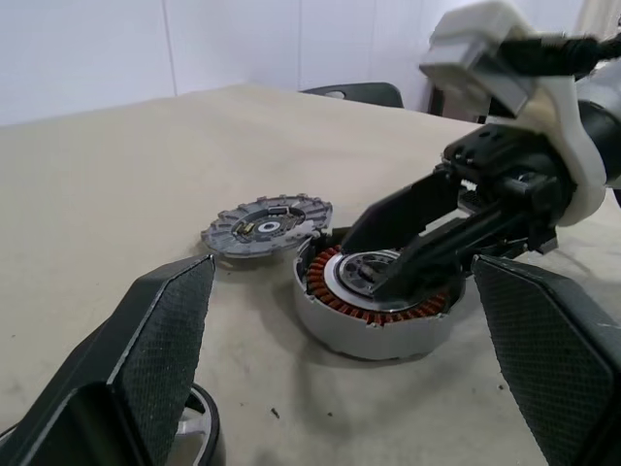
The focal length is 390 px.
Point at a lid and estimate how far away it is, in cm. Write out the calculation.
Pixel: (264, 227)
Edge pixels: (206, 244), (331, 205)
Apparent span = √((331 − 206)² + (244 − 205)²) = 131 px
True span ≈ 9.0 cm
Depth = focal length × true span ÷ apparent span = 390 × 9.0 ÷ 131 = 26.8 cm
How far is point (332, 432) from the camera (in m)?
0.151
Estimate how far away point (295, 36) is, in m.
0.858
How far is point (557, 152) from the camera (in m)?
0.164
